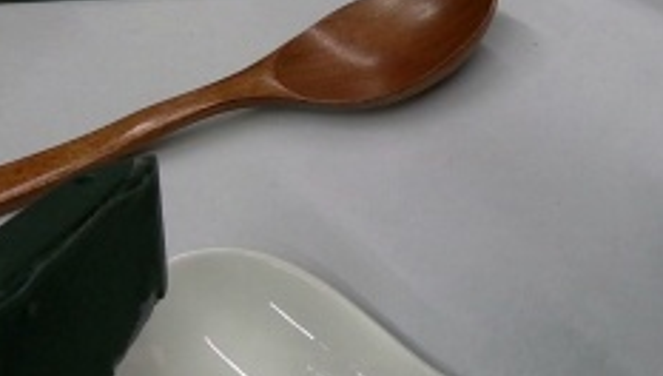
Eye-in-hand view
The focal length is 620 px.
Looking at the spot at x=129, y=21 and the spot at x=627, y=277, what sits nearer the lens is the spot at x=627, y=277.
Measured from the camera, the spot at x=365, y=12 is 7 in away.
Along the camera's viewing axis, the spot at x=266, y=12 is 8 in out.
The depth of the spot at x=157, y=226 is 3 in.
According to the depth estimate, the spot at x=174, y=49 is 8 in from the camera.
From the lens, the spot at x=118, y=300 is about 3 in away.
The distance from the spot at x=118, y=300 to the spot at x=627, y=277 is 4 in.
